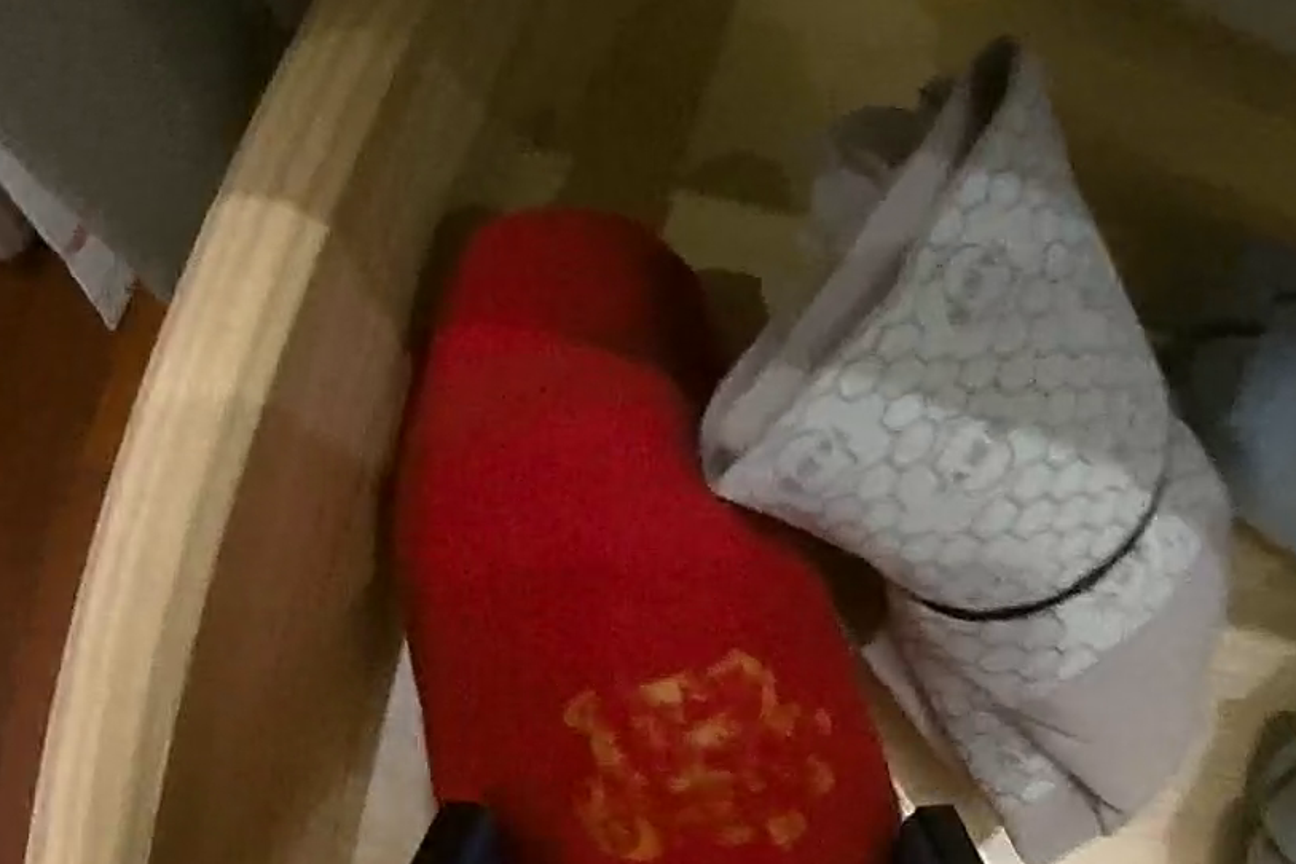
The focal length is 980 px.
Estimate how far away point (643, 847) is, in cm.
11.5
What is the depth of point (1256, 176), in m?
0.191
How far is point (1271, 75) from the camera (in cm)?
18.6
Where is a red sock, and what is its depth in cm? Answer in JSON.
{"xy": [635, 667], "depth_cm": 11.8}
